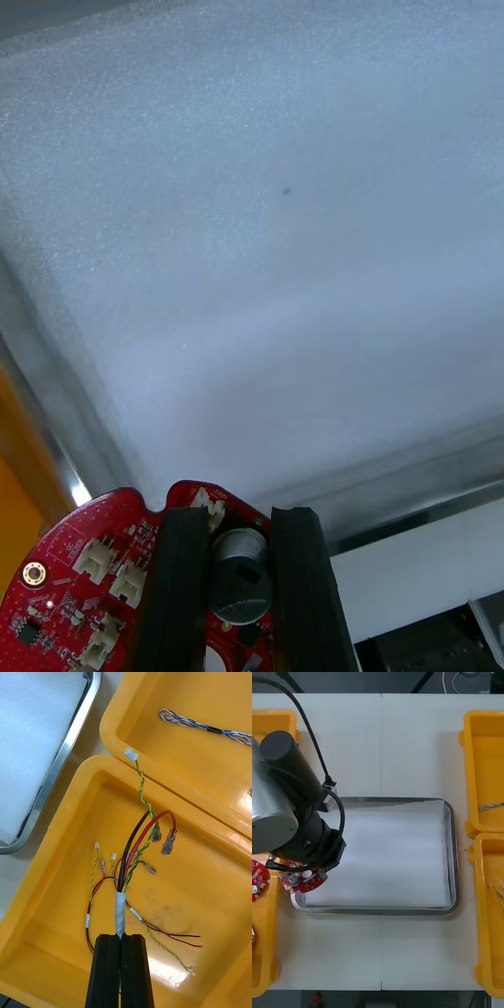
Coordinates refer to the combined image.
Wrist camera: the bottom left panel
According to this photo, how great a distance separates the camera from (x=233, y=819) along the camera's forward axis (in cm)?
20.7

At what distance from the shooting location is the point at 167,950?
30.6 cm

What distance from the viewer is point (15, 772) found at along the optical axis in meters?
0.257

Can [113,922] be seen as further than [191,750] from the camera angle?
Yes

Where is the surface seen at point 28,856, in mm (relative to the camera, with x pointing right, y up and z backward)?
(-128, -22, -285)

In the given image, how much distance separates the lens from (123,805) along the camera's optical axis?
0.875ft

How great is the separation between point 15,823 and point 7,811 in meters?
0.018

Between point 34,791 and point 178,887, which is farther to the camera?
point 178,887

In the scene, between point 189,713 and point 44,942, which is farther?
point 44,942

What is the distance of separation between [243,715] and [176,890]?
0.769ft

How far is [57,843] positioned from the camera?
0.213 m

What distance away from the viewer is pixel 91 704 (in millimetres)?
219

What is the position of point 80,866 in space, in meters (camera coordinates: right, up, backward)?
(-0.056, -0.036, -0.282)

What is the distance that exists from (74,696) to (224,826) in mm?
223

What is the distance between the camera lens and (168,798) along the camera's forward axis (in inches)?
7.98

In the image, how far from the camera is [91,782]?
206 millimetres

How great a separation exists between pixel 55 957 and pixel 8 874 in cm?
14.4
